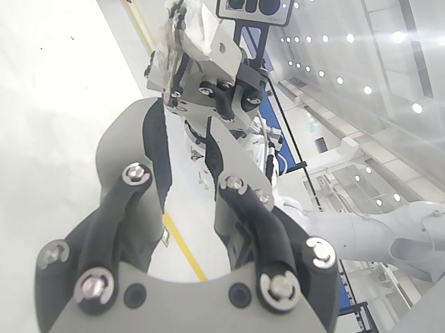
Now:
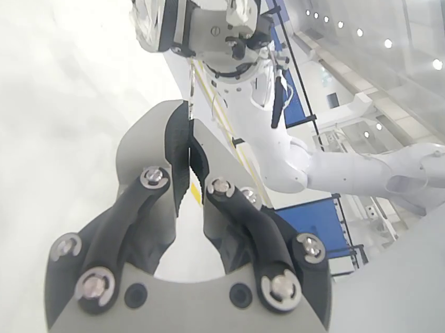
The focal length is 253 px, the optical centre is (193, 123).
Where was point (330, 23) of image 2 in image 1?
[311, 72]
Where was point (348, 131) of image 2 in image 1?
[339, 175]
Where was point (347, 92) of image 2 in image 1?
[334, 137]
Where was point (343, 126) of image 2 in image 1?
[333, 170]
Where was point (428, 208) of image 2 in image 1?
[434, 275]
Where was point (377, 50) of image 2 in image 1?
[358, 96]
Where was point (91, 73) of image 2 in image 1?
[70, 139]
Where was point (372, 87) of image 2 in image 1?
[358, 131]
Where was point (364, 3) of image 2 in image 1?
[341, 54]
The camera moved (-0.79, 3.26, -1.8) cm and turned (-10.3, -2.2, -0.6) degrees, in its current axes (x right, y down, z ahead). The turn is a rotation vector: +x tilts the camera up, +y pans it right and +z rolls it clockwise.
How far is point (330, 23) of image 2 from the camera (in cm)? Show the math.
Match in image 1: (311, 72)
Lens distortion: small
With the camera's turn undone = (311, 72) rotated by (10.3, 2.2, 0.6) degrees = (331, 22)
Parallax in x = 331 − 330 = 1 px, too small to triangulate
Estimated depth ≈ 644.3 cm
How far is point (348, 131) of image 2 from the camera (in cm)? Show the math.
Match in image 1: (339, 175)
Lens distortion: small
With the camera's turn undone = (339, 175) rotated by (10.3, 2.2, 0.6) degrees = (349, 131)
Parallax in x = 349 − 348 = 1 px, too small to triangulate
Estimated depth ≈ 587.8 cm
